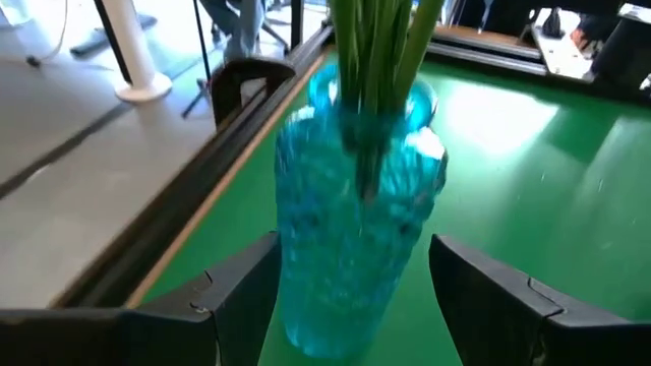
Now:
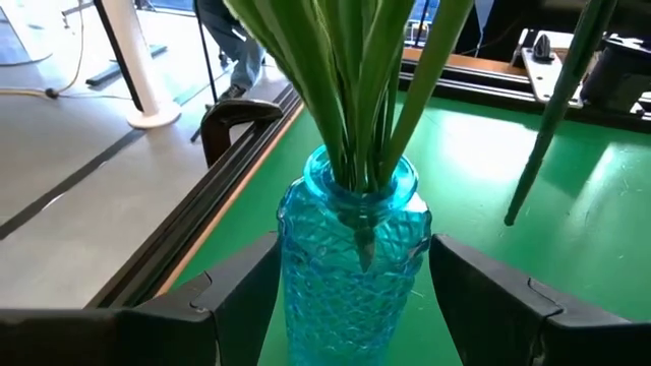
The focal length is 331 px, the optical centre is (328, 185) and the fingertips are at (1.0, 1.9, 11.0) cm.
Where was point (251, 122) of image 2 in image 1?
[263, 79]
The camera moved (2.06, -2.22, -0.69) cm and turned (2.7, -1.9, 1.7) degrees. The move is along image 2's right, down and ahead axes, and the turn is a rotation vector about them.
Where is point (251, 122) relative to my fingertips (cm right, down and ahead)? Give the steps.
Match in image 1: (263, 79)
Lens distortion: small
Without the rotation = (263, 79) rotated by (-2.7, 1.9, -1.7) degrees = (272, 98)
Disparity in y = 98 - 122 = -24 px
Pixels from centre = 98 - 185 = -87 px
Depth = (focal length · move down - pixels from centre · move ahead) / disparity = (331 · (-2.22) - (-87) · (-0.69)) / (-24) = (-734.82 - 60.03) / (-24) = -794.85 / (-24) = 33.1 cm
Right of the camera = (x - centre x) · depth / focal length = (251 - 328) · 33.1 / 331 = -7.7 cm
Down from the camera = (y - centre y) · depth / focal length = (122 - 185) · 33.1 / 331 = -6.3 cm
Offset = (right, down, depth) - fingertips = (-7.7, -6.3, 33.1) - (1.0, 1.9, 11.0) = (-8.7, -8.2, 22.1) cm
Between the fingers? no
